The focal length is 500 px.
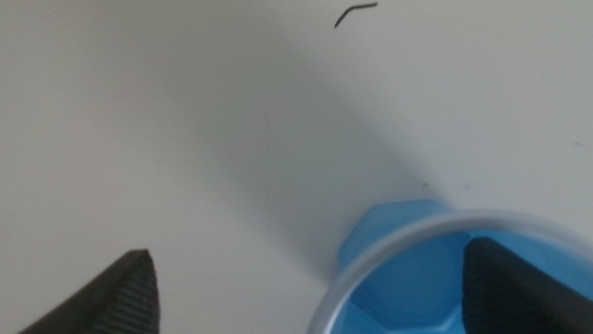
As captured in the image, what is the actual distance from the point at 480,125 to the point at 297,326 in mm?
96

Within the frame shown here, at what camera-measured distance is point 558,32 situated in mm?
170

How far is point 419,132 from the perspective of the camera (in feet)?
0.571

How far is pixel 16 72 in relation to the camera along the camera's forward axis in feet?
0.584

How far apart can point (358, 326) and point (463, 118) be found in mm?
81

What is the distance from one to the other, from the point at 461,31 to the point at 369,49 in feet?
0.104

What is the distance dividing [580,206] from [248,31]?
130 millimetres

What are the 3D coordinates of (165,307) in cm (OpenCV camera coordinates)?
(-4.7, 5.1, 18.2)

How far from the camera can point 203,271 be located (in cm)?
18.1

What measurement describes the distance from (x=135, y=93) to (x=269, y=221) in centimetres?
6.5

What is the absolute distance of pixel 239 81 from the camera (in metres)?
0.175

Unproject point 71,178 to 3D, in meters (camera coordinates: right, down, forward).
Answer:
(-0.080, 0.004, 0.181)

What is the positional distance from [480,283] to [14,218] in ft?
0.522

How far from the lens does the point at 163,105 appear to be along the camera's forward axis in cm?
17.7

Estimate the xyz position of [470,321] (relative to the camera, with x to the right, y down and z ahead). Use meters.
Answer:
(0.040, 0.035, 0.115)

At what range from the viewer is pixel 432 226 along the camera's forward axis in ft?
0.548

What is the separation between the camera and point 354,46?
17.2 centimetres

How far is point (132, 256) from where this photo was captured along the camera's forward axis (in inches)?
4.45
